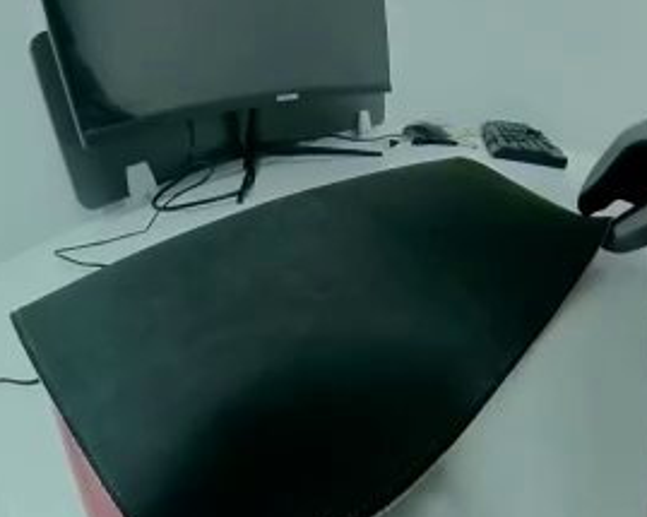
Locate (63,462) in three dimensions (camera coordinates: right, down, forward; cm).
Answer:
(-11.8, 8.9, 11.9)

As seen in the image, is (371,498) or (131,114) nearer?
(371,498)

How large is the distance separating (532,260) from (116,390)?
244 mm

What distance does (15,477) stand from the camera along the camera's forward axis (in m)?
0.107

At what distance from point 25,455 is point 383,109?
1.059 m

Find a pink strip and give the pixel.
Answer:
[85,477]

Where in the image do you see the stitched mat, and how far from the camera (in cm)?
(313, 342), 14.3 cm

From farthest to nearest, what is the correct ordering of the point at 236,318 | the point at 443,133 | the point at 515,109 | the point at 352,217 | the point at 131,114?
the point at 515,109, the point at 443,133, the point at 131,114, the point at 352,217, the point at 236,318

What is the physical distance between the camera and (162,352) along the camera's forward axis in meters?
0.126

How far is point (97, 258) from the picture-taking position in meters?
0.334

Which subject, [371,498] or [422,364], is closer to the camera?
[371,498]

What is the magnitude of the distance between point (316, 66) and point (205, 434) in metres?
0.619

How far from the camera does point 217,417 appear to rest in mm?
111

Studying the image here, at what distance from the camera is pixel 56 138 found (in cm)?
39.3

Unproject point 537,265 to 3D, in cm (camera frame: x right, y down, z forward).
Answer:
(13.3, -0.1, 22.7)

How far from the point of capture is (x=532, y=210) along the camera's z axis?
0.300 m

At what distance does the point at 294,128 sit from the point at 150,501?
0.743m

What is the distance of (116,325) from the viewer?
0.131m

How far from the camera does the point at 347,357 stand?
0.141 m
